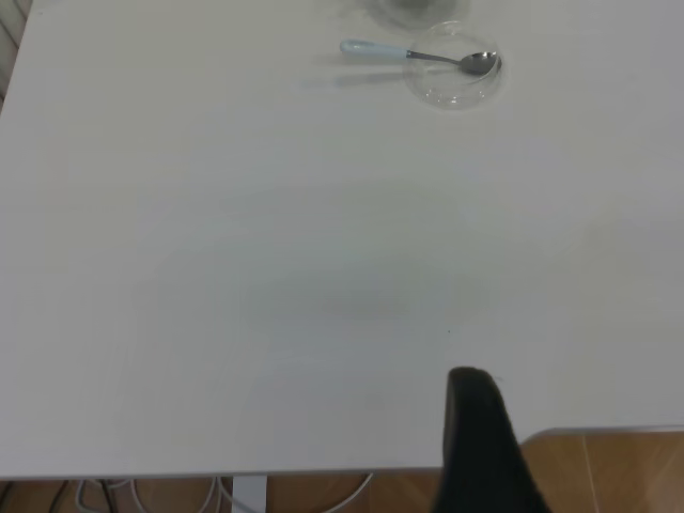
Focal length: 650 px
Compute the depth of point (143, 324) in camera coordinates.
48.0 cm
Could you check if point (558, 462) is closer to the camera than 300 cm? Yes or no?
yes
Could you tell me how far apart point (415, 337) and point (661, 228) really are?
21.1 cm
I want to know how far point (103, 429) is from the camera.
44.7 cm
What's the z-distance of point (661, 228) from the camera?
50.7 cm
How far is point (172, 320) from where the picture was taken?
48.1 cm
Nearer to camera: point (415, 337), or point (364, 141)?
point (415, 337)
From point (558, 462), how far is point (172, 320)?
100.4 cm
